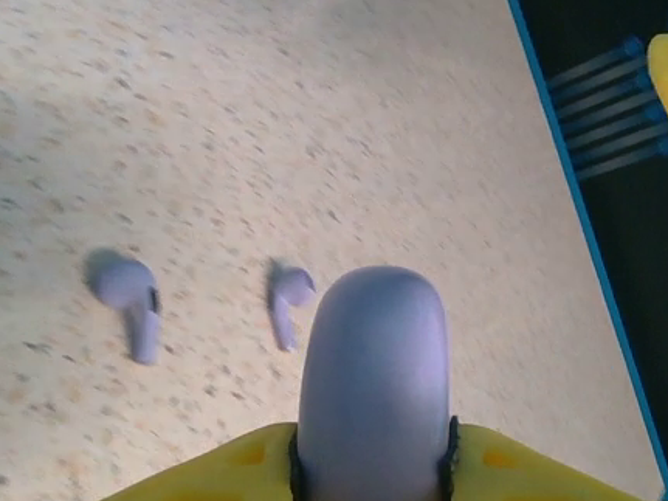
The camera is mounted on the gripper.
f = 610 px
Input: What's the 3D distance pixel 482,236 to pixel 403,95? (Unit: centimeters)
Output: roughly 11.0 cm
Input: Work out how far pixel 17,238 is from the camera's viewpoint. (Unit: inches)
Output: It's 7.0 in away.
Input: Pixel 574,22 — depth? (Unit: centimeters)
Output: Roughly 64.5 cm.
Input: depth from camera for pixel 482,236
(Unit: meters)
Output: Around 0.411 m.
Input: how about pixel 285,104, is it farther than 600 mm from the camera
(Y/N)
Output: N
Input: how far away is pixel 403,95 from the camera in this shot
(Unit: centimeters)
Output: Depth: 38.2 cm.
